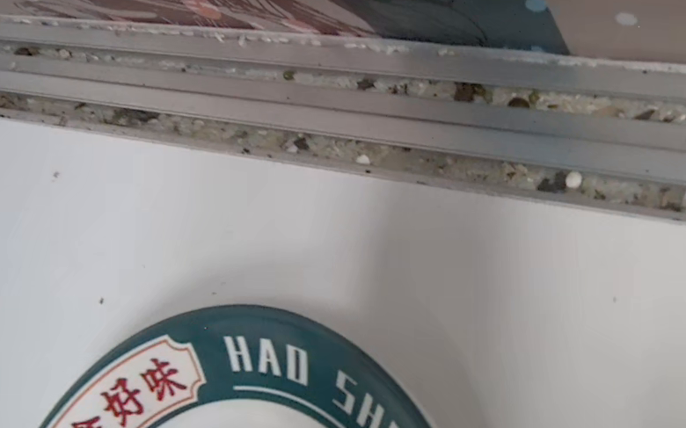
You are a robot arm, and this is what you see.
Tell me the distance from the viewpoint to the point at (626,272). Estimated at 5.7 inches.
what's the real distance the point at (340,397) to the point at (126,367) About 3.0 inches.
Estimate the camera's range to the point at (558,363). The depth is 5.8 inches.
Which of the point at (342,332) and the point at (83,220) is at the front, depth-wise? The point at (342,332).
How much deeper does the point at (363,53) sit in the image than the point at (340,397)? The point at (363,53) sits 4.1 inches further back.
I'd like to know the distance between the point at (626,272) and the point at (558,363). About 1.2 inches.
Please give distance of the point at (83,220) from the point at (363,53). About 5.0 inches.
